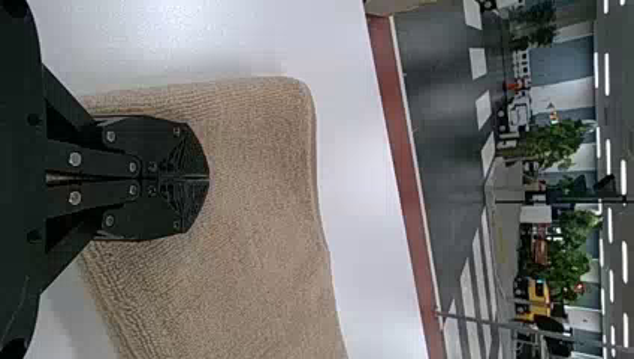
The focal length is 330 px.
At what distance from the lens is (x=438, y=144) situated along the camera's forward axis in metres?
3.734

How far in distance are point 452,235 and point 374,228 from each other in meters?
3.945

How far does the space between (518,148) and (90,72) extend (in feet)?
29.608

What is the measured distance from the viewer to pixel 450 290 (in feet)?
12.435

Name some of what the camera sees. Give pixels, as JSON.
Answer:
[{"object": "towel", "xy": [262, 225]}]

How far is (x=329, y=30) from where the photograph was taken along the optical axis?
364 millimetres

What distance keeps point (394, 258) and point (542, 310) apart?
9.469 metres

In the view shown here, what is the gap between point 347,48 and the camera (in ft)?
1.287

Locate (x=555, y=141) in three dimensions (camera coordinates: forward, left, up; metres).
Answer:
(7.649, -5.685, 0.879)

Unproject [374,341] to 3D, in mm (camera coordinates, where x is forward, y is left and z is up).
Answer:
(414, -74, -210)

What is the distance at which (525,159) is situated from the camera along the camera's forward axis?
765.1 centimetres

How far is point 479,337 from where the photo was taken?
4.947m

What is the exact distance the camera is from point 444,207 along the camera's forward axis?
3.813m

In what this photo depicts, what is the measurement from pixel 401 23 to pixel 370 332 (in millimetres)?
3146

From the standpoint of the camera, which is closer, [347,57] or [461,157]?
[347,57]

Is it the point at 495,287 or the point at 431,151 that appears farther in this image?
the point at 495,287

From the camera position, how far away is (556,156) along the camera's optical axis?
24.527 ft

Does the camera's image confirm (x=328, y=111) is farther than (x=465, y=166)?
No
